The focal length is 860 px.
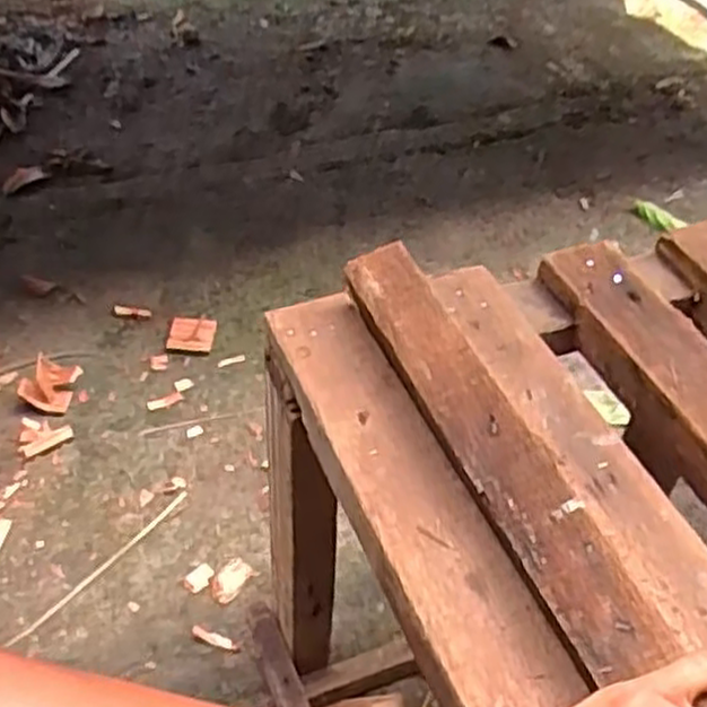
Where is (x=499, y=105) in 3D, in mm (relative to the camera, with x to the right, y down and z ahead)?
(285, -482, 1669)

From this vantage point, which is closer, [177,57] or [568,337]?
[568,337]

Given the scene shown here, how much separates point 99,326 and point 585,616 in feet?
2.997

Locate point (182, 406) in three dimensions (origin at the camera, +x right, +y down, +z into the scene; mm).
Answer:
(-214, 66, 1077)

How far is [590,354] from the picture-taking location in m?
0.598

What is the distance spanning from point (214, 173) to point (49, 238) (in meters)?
0.287

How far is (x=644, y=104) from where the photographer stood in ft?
5.633

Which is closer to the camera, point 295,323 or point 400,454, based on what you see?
point 400,454

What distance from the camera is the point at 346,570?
0.927m

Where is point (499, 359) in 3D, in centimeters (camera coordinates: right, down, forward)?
(9.4, 0.4, 54.7)

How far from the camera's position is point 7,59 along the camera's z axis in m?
1.636

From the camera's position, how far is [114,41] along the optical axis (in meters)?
1.814

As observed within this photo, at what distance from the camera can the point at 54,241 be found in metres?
1.303

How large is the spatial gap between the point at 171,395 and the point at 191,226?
1.108 feet

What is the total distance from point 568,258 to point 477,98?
45.67 inches

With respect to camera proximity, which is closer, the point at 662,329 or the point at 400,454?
the point at 400,454

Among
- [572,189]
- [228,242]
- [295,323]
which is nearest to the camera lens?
[295,323]

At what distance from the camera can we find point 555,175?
1.511 m

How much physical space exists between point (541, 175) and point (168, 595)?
0.984m

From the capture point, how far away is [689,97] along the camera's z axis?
175.8 cm

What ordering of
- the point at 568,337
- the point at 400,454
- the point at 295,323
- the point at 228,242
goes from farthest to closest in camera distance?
the point at 228,242, the point at 568,337, the point at 295,323, the point at 400,454

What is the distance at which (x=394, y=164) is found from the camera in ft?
4.925

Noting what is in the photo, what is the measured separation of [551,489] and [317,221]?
0.945 meters
